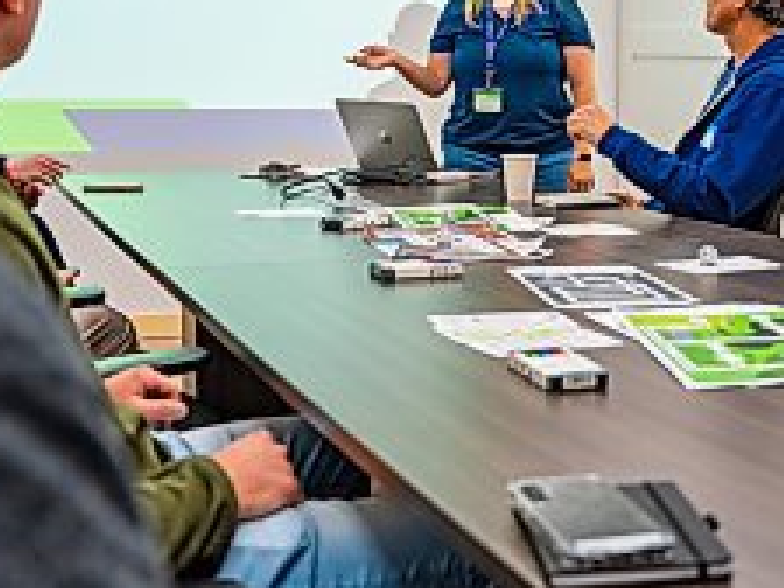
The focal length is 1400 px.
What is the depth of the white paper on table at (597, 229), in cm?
282.6
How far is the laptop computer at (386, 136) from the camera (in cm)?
368.4
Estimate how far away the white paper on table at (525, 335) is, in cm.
182.3
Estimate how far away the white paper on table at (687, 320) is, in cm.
191.2
